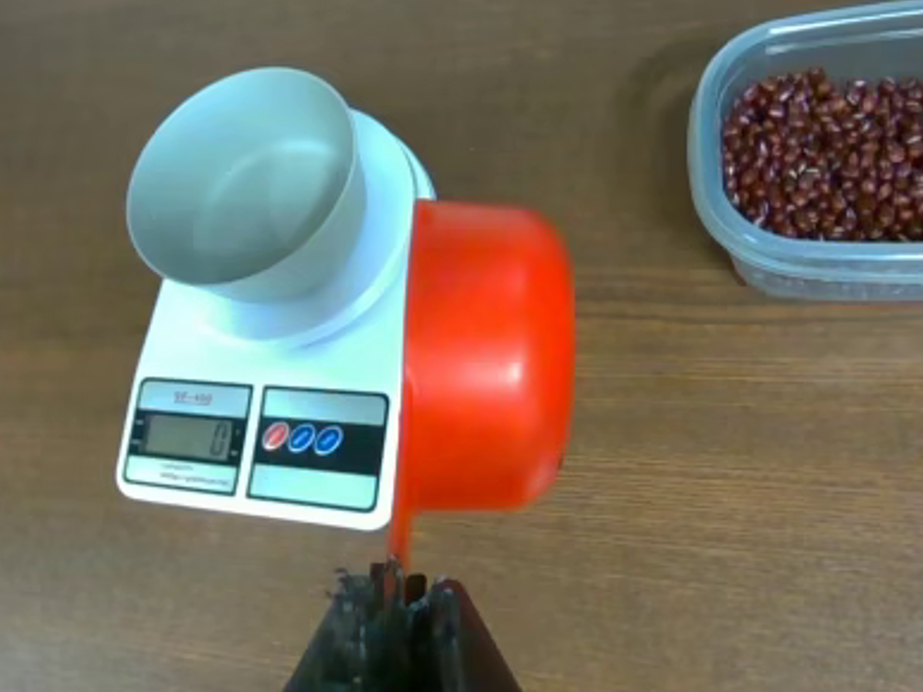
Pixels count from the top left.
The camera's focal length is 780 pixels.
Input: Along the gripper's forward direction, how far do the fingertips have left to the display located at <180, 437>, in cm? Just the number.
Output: 26.7
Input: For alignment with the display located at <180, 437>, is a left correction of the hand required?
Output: Yes
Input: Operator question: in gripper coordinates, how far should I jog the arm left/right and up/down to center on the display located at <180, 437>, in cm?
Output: 12.3 to the left, then 14.3 down
